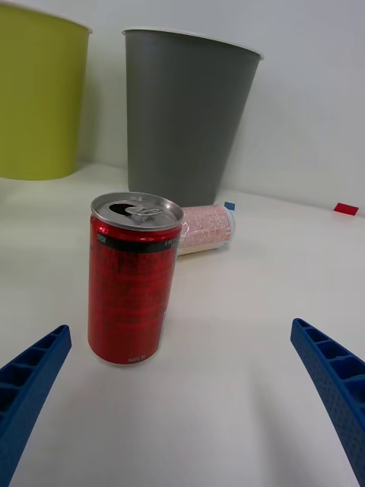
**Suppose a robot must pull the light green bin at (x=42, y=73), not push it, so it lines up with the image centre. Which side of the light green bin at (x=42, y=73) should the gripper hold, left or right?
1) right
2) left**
1

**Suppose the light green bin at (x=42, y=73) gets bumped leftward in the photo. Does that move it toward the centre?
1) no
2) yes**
1

